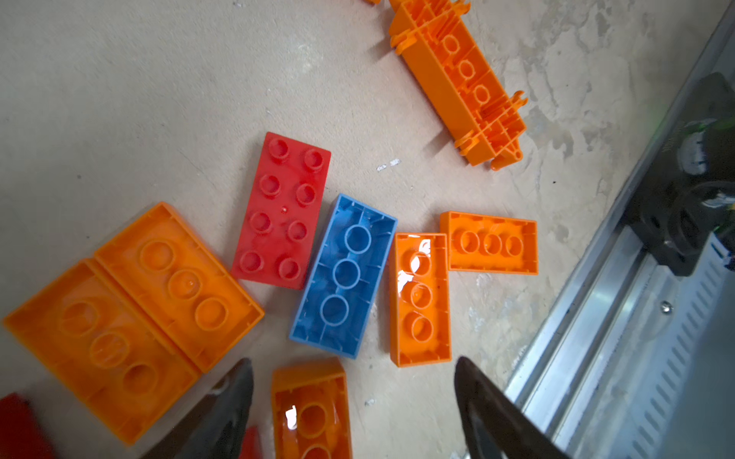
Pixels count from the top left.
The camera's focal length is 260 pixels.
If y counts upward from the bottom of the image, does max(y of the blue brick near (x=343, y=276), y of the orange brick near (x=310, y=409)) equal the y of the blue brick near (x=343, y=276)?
yes
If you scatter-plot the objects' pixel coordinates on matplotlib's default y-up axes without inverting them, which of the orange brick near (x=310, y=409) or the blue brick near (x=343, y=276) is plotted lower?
the blue brick
